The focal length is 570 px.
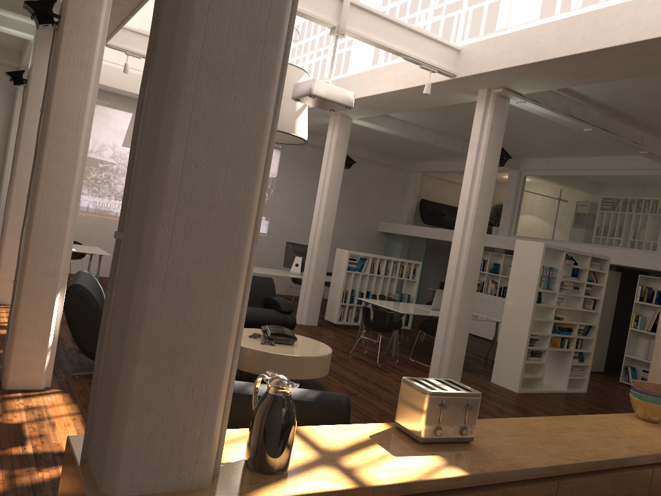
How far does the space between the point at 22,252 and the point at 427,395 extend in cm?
499

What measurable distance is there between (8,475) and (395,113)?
11.4 metres

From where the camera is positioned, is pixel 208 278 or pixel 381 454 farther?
pixel 381 454

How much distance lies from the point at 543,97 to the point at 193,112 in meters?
9.22

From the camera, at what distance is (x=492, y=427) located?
12.0 ft

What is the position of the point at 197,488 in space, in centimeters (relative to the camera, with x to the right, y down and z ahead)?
(-50, 91, 217)

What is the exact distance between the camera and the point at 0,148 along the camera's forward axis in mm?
14282

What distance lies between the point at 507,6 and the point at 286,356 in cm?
701

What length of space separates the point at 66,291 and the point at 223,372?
527cm

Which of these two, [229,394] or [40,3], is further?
[40,3]

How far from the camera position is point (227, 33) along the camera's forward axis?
204 cm

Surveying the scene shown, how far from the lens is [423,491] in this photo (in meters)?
2.63

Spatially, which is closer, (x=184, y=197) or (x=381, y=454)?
(x=184, y=197)

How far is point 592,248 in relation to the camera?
44.2ft

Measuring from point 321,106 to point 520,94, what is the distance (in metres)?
3.68

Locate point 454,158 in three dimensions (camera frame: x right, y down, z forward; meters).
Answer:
(4.03, -2.90, 18.58)

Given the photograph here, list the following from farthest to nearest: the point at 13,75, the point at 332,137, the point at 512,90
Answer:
the point at 332,137
the point at 13,75
the point at 512,90

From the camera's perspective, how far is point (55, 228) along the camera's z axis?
615 cm

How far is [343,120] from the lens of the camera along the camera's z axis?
44.0 feet

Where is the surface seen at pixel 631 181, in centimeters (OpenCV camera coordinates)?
(737, -163, 1400)

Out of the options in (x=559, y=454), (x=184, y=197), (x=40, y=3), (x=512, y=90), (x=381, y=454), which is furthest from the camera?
(x=512, y=90)

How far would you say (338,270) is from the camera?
46.0 feet

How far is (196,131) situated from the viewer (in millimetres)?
2018
